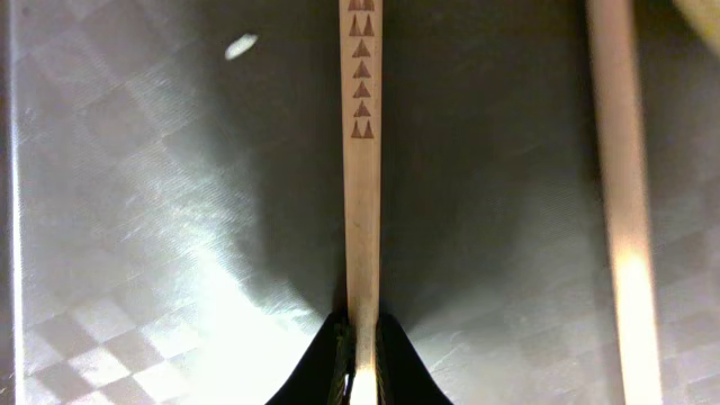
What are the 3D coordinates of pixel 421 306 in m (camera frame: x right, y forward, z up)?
(0.015, 0.095, -0.027)

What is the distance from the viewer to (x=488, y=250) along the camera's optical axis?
0.089 m

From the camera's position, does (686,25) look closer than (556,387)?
Yes

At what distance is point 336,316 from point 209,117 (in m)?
0.054

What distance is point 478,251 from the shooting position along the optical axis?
0.089m

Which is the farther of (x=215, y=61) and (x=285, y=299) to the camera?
(x=285, y=299)

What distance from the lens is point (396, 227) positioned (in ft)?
0.282

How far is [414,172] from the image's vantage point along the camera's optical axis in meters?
0.081

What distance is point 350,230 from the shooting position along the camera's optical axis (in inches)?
3.33

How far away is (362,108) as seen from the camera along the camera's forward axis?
0.075 m

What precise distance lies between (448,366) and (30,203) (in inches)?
4.40

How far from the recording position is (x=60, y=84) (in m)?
0.073

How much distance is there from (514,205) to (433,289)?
29 mm

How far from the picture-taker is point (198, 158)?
0.260 feet

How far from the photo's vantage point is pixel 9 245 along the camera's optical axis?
0.086 m

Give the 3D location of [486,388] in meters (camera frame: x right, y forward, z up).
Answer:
(0.036, 0.106, -0.054)

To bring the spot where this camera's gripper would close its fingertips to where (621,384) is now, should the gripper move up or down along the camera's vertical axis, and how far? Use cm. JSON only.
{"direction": "down", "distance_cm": 2.0}

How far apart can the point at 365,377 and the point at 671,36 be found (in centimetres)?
10.3

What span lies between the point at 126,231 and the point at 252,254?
30 millimetres

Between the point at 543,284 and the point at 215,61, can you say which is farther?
the point at 543,284

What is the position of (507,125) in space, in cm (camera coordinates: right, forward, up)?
(3.1, 7.7, 1.6)

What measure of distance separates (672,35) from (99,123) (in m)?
0.117

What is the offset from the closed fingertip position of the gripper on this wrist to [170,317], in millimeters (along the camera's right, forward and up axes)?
(-50, 0, 3)

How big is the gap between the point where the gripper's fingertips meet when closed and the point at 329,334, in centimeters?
1.8

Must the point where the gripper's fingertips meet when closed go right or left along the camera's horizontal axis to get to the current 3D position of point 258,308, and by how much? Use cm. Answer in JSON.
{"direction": "left", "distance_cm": 2.6}
